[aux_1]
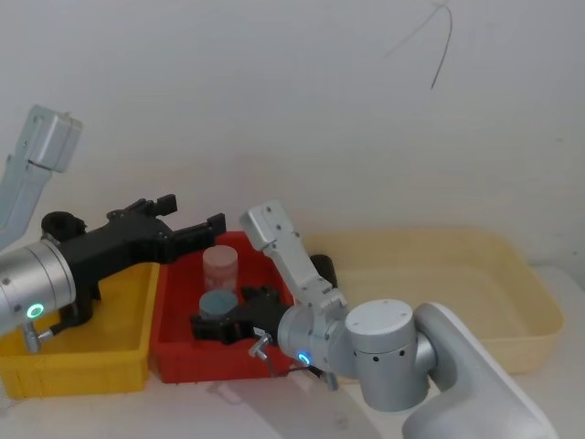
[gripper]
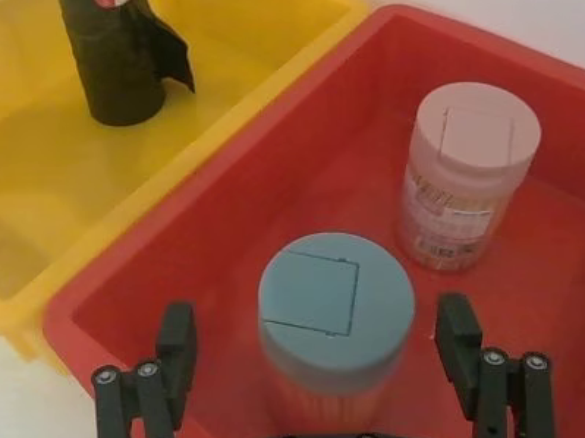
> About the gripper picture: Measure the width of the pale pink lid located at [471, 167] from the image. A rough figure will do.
Close to 5 centimeters.
